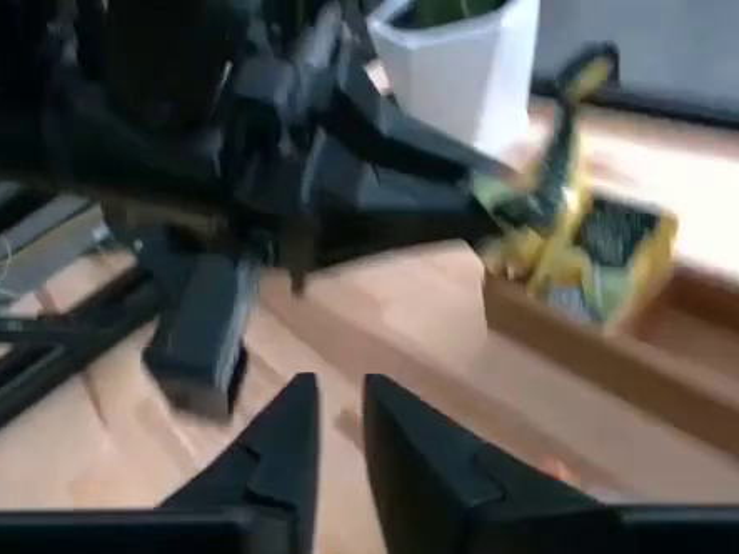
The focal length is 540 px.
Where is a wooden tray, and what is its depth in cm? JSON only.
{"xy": [708, 359], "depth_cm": 31.6}
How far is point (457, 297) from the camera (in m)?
0.420
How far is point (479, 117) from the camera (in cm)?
48.5
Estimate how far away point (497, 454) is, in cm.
7.0
